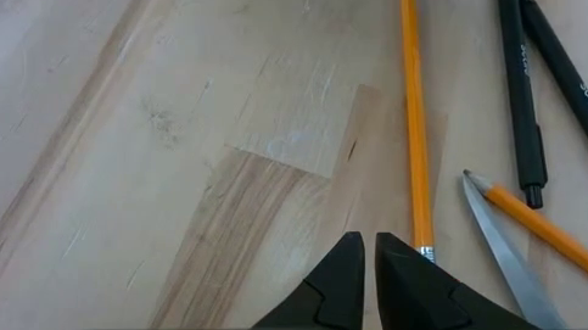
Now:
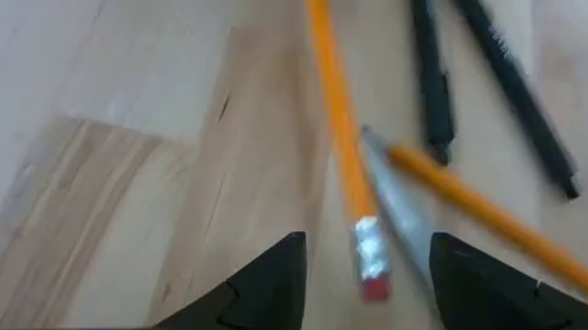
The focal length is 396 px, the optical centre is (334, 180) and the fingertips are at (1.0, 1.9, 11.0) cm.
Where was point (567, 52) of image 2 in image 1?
out of view
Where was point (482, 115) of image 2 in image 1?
[573, 166]
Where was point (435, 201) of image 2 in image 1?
[528, 241]
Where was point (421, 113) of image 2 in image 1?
[515, 161]
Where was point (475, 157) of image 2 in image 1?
[566, 204]
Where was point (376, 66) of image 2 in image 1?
[476, 119]
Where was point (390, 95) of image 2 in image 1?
[487, 144]
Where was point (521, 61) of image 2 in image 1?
out of view
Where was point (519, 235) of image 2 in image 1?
out of view
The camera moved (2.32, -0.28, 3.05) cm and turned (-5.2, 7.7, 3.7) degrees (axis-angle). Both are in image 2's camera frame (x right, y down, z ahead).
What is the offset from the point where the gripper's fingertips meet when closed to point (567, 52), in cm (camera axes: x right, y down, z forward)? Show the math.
Match in image 1: out of view, so can't triangulate
Depth by eye ≈ 20.5 cm
Right of the camera ≈ 12.2 cm
Down from the camera ≈ -6.7 cm
Offset = (right, down, depth) - fingertips = (12.2, -6.7, 20.5) - (1.0, 1.9, 11.0) = (11.2, -8.6, 9.5) cm
Between the fingers? no
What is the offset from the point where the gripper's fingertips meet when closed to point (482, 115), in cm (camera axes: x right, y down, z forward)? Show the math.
Match in image 1: (573, 166)
Lens distortion: small, but there's too little parallax to triangulate reliably
Depth by eye ≈ 17.3 cm
Right of the camera = (x - centre x) * depth / focal length = (482 - 334) * 17.3 / 396 = 6.5 cm
Down from the camera = (y - centre y) * depth / focal length = (115 - 180) * 17.3 / 396 = -2.8 cm
Offset = (right, down, depth) - fingertips = (6.5, -2.8, 17.3) - (1.0, 1.9, 11.0) = (5.5, -4.7, 6.3) cm
Between the fingers? no
